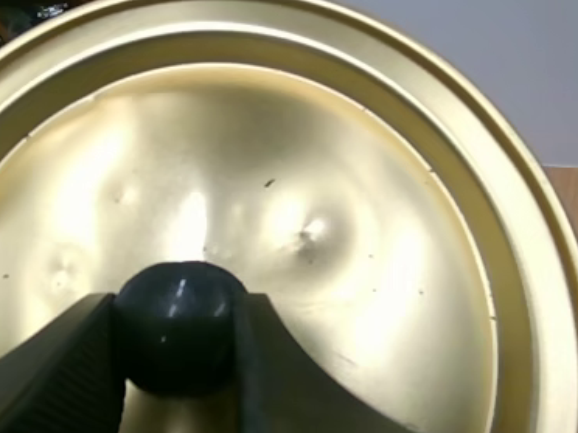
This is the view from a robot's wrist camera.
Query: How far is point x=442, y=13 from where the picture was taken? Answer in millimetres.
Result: 521
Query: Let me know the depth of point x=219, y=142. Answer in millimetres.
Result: 153
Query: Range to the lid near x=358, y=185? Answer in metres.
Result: 0.148
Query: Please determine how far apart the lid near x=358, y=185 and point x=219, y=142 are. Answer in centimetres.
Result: 3.6
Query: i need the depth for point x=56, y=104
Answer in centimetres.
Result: 15.2
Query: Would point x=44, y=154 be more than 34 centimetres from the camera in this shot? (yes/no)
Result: No.
